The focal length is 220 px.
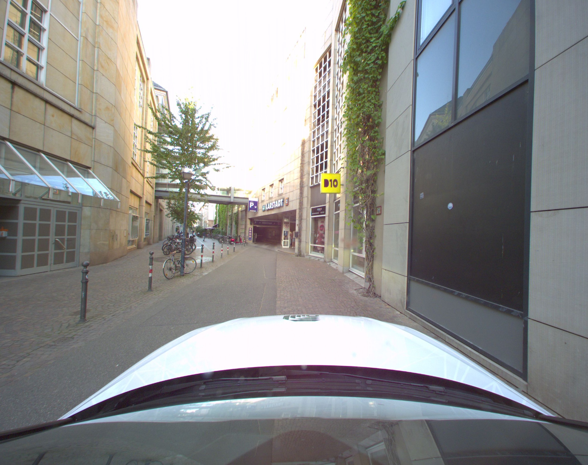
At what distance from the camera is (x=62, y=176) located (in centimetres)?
702

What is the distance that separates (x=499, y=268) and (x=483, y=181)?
1.02 metres

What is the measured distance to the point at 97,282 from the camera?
252 inches

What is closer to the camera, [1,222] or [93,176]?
[1,222]

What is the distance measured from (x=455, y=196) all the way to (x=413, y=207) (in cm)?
94

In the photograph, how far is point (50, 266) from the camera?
24.9 feet

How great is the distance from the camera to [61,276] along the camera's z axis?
22.5 ft

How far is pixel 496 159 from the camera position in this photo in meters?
2.50

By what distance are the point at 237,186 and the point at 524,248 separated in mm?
25288

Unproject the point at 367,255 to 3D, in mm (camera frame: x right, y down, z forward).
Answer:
(1879, 652, 5969)

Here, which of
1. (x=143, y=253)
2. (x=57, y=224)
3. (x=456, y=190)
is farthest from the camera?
(x=143, y=253)

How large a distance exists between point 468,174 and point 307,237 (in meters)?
11.9

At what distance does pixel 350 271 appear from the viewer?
850 cm

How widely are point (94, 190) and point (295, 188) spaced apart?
11004mm

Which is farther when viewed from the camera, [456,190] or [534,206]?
[456,190]

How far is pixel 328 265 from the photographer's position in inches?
414

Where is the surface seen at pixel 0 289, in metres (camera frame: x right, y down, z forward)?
(-7.27, 1.39, 5.36)

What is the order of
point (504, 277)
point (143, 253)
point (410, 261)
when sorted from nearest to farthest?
point (504, 277) < point (410, 261) < point (143, 253)

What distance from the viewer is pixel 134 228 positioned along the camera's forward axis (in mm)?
15513

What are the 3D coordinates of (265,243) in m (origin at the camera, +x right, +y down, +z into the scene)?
(-4.30, 1.66, 29.30)

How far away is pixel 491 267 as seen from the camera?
8.26 feet

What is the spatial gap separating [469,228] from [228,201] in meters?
24.4

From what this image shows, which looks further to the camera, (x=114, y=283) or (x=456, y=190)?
(x=114, y=283)
